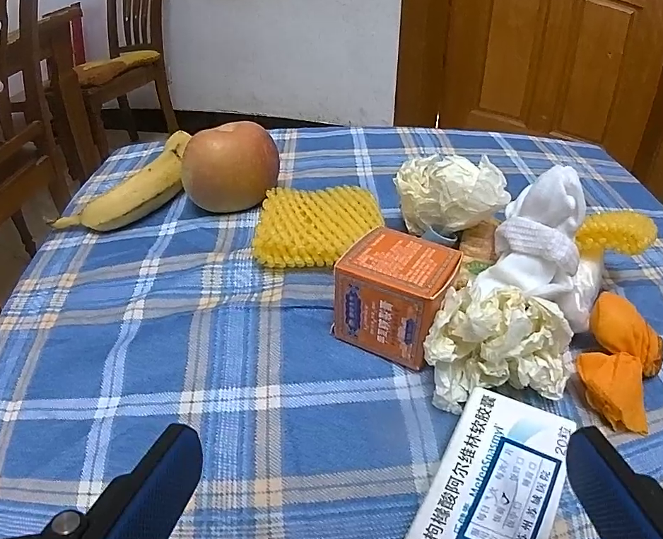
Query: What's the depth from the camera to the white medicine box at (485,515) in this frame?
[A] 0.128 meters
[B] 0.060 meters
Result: [A]
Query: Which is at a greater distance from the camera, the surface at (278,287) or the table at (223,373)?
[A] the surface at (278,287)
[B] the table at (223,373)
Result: [A]
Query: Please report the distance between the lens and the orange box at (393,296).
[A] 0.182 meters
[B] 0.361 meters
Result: [A]
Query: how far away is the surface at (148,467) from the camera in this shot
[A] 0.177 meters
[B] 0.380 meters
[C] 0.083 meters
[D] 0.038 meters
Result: [C]
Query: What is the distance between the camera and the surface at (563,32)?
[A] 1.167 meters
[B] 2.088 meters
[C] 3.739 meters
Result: [A]
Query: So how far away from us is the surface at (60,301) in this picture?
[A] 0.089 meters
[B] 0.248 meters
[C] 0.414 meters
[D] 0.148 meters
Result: [B]
